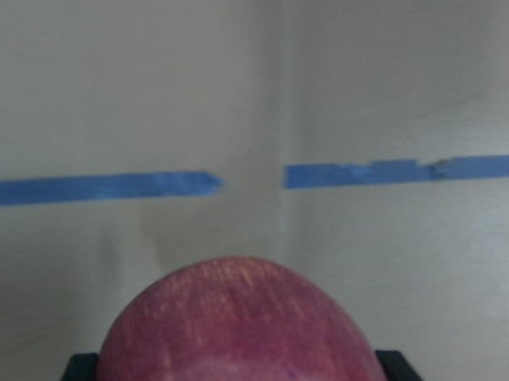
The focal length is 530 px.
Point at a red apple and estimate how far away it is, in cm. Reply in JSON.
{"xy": [233, 356], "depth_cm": 12.1}
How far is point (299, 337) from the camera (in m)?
0.128
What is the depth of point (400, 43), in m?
0.215
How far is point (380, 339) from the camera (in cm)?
23.2
